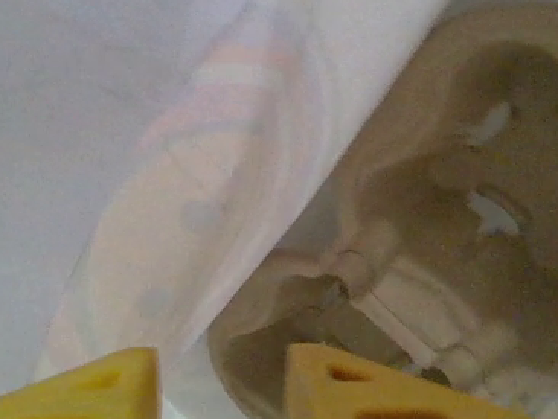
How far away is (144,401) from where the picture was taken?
77 mm

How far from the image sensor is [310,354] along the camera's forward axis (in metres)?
0.088

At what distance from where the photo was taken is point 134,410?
7.2cm

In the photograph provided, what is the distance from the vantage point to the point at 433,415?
7.4 centimetres

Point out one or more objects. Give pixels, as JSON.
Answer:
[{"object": "brown cardboard cup carrier", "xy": [525, 183]}]

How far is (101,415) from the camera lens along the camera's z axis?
0.231 ft

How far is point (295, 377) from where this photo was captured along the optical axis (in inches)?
3.33

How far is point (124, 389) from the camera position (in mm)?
76
